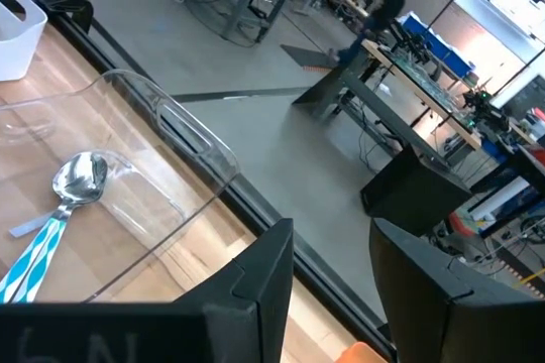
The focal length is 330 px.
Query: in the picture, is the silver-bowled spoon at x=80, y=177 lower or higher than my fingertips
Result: The silver-bowled spoon at x=80, y=177 is higher in the picture.
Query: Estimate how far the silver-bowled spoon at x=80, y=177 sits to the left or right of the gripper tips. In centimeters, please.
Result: Around 23.7 cm to the left.
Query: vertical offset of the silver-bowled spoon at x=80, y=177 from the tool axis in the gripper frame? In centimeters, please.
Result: Go 5.8 cm down.
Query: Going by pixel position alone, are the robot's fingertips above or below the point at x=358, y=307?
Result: In the picture, the robot's fingertips are above the point at x=358, y=307.
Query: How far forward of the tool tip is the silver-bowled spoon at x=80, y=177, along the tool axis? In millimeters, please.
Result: Approx. 207 mm.
